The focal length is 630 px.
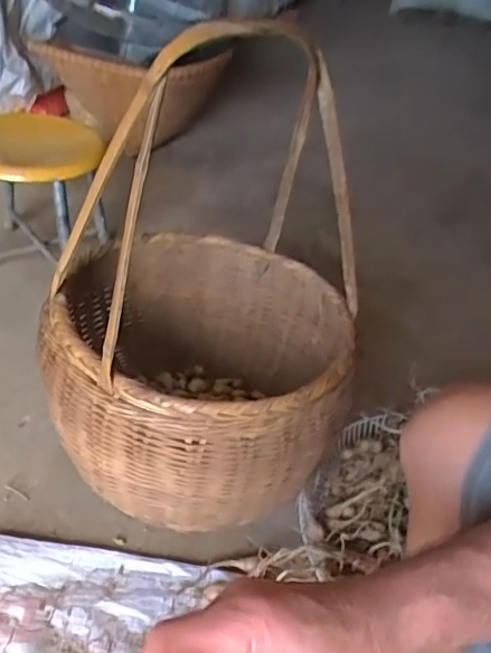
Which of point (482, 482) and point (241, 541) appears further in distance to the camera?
point (241, 541)

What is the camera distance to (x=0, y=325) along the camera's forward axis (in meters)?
1.176

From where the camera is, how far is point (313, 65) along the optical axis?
0.641 m

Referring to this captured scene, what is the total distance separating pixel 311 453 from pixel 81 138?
0.814 metres

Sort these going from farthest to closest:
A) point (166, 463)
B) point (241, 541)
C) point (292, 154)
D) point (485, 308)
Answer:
point (485, 308)
point (241, 541)
point (292, 154)
point (166, 463)

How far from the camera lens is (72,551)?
2.598ft

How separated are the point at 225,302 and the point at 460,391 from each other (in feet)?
1.901

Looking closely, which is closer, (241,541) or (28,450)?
(241,541)

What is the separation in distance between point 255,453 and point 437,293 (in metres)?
0.923

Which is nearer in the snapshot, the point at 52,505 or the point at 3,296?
the point at 52,505

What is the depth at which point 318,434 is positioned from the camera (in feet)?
2.351

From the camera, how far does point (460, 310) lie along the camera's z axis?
4.751 ft

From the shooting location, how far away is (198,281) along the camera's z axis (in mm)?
995

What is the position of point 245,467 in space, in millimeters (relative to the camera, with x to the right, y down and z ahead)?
(0, 155, 677)

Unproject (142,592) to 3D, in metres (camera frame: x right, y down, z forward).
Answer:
(-0.129, 0.335, 0.765)

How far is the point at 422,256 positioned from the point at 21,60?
3.967ft

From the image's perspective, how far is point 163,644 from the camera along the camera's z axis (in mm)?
287

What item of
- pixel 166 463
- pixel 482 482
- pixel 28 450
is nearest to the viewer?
pixel 482 482

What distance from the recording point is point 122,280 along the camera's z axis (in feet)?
2.037

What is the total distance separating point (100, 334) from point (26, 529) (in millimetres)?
314

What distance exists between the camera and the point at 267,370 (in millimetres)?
1049

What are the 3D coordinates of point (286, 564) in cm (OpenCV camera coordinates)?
(5.3, 30.4, 79.1)

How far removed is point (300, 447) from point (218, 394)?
0.344 m
